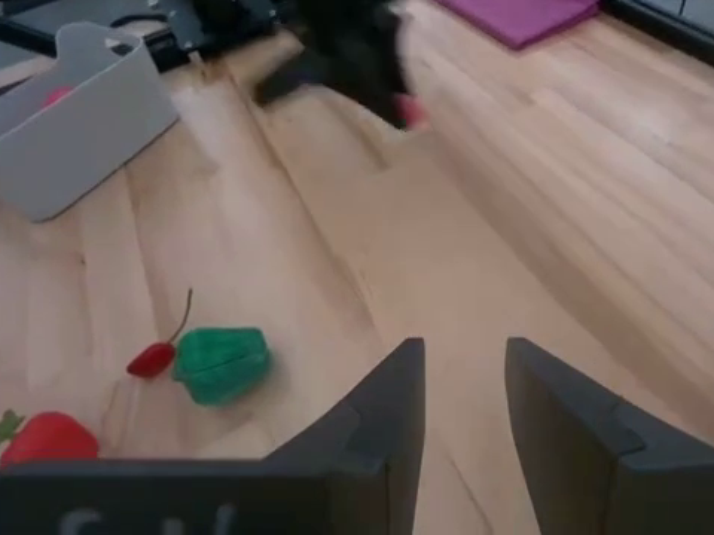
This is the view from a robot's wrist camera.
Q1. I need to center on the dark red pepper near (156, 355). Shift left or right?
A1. Looks like left.

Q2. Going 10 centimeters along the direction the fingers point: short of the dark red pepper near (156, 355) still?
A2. yes

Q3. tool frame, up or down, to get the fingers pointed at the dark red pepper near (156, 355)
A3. Move down.

